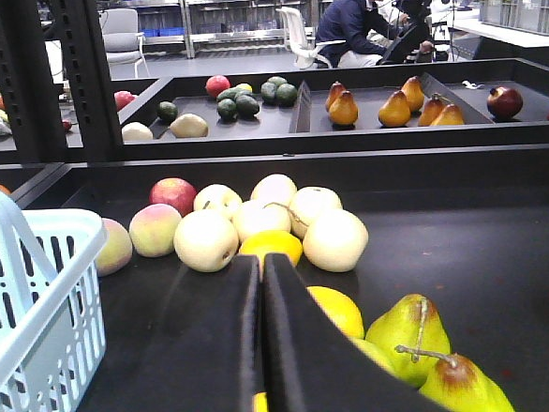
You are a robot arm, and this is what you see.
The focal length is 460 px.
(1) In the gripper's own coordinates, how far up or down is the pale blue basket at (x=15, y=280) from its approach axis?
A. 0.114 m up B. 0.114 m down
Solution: B
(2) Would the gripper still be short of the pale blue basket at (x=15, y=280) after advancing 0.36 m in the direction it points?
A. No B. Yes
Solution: A
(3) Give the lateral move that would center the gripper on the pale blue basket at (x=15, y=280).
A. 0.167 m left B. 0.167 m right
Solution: A
